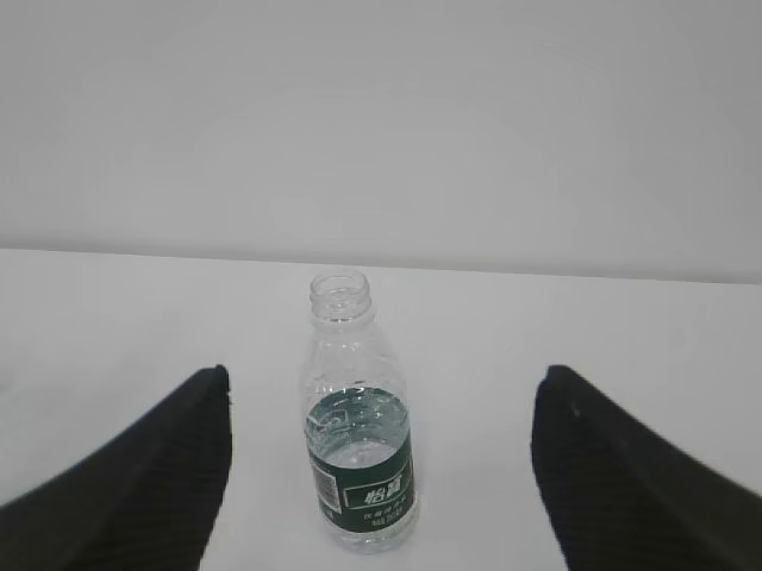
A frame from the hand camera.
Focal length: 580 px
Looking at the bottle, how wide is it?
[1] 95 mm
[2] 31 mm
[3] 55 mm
[3]
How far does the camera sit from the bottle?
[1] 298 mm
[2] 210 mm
[1]
